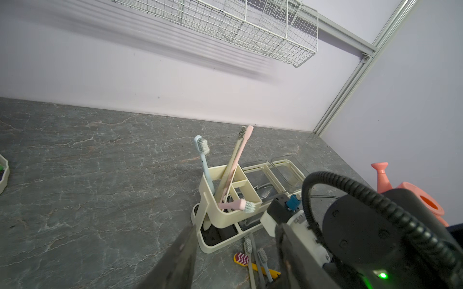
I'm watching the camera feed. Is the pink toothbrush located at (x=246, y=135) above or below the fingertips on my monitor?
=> Above
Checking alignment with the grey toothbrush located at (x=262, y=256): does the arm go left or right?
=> Right
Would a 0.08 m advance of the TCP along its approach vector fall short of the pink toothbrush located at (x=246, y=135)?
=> Yes
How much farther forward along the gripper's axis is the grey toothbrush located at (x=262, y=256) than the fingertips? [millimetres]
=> 116 mm
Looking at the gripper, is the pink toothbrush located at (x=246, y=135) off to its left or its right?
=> Right
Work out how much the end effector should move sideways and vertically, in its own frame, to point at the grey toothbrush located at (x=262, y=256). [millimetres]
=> Right: 54 mm, down: 222 mm
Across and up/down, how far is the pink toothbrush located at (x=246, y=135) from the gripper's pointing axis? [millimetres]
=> Right: 22 mm, down: 24 mm
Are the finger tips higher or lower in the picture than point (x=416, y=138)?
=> Lower
